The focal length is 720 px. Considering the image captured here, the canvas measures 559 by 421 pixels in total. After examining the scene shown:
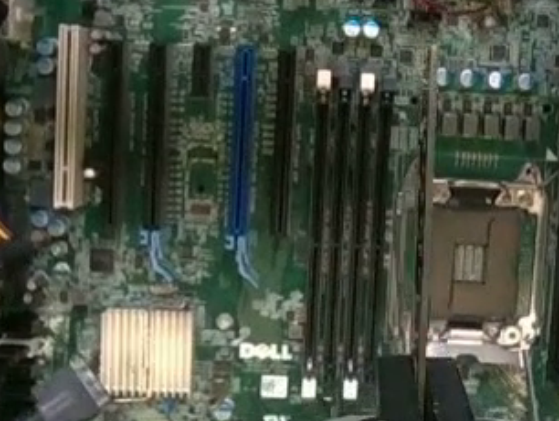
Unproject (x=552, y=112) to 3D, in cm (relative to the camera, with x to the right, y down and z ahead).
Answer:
(13.7, -4.9, 34.6)

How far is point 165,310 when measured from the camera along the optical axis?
0.369 meters

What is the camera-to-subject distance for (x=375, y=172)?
0.353 metres

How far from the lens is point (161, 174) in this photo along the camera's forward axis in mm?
360

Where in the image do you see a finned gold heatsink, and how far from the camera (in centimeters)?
(145, 348), 37.2 centimeters

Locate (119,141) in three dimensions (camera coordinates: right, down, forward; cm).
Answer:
(-7.7, -3.4, 35.9)

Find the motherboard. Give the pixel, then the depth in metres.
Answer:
(198,147), 0.359 metres

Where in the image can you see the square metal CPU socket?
(479, 271)

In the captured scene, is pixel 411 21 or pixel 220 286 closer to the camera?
pixel 411 21

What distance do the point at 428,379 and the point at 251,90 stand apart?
23.3 cm

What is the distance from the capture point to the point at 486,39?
1.124 feet

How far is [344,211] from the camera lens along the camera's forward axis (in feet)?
1.171

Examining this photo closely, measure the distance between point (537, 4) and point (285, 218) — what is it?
0.164 metres

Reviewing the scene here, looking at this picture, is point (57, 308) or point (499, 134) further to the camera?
point (57, 308)

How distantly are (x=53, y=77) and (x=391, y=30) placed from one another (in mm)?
165

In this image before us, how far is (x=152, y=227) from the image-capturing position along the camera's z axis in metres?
0.357

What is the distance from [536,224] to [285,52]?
5.97 inches

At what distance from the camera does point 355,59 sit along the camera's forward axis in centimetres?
34.8

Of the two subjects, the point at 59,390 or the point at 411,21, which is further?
the point at 411,21

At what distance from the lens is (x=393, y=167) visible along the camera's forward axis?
0.354 meters
